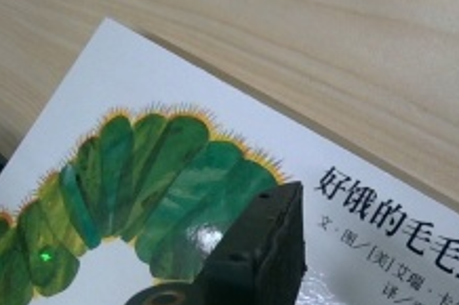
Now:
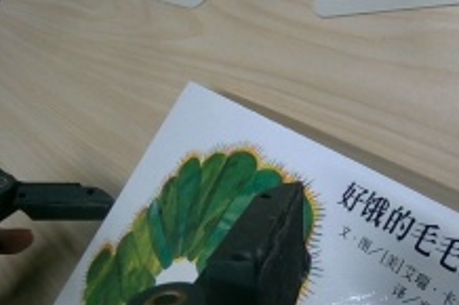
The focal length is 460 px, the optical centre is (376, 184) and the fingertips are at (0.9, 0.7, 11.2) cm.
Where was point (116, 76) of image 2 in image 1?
[21, 6]
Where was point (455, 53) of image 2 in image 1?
[414, 1]
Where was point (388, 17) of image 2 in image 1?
out of view
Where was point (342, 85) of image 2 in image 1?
[281, 31]
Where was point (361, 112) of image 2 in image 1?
[301, 64]
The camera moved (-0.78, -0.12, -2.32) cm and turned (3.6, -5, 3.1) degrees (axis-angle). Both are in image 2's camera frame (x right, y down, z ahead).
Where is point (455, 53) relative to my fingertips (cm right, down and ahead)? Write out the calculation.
Same point in image 1: (414, 1)
Lens distortion: small
With the camera's turn undone = (414, 1) rotated by (-3.6, 5, -3.1) degrees = (444, 29)
Shift in y = 29 - 53 = -24 px
Pixels from centre = 29 - 184 = -155 px
Depth = (focal length · move down - pixels from centre · move ahead) / shift = (460 · (-0.12) - (-155) · (-2.32)) / (-24) = (-55.2 - 359.6) / (-24) = -414.8 / (-24) = 17.3 cm
Right of the camera = (x - centre x) · depth / focal length = (455 - 376) · 17.3 / 460 = 3.0 cm
Down from the camera = (y - centre y) · depth / focal length = (53 - 184) · 17.3 / 460 = -4.9 cm
Offset = (right, down, depth) - fingertips = (3.0, -4.9, 17.3) - (0.9, 0.7, 11.2) = (2.1, -5.6, 6.1) cm
Would closing now pinch that exact spot? no
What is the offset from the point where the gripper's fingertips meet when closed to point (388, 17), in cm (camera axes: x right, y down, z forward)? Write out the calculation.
Same point in image 1: out of view, so can't triangulate
Depth ≈ 19.4 cm
Right of the camera = (x - centre x) · depth / focal length = (388 - 376) · 19.4 / 460 = 0.5 cm
Down from the camera = (y - centre y) · depth / focal length = (17 - 184) · 19.4 / 460 = -7.0 cm
Offset = (right, down, depth) - fingertips = (0.5, -7.0, 19.4) - (0.9, 0.7, 11.2) = (-0.4, -7.7, 8.2) cm
Would closing now pinch that exact spot? no
